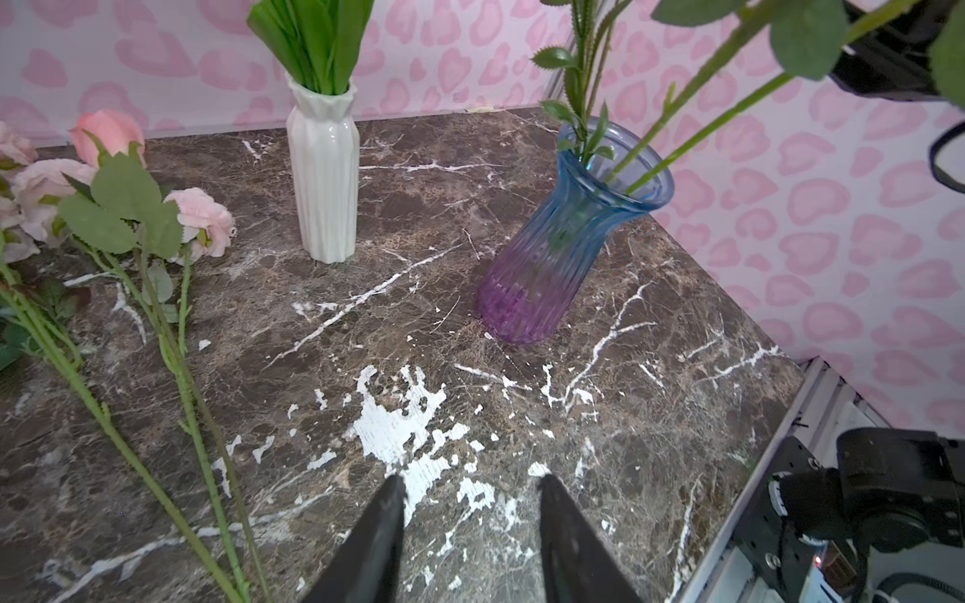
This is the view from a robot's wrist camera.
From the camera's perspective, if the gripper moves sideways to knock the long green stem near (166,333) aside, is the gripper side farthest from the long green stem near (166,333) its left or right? right
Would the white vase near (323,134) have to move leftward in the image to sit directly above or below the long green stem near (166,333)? yes
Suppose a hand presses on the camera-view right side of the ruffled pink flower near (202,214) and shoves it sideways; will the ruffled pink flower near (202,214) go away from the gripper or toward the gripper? away from the gripper
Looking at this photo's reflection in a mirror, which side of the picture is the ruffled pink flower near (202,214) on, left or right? right
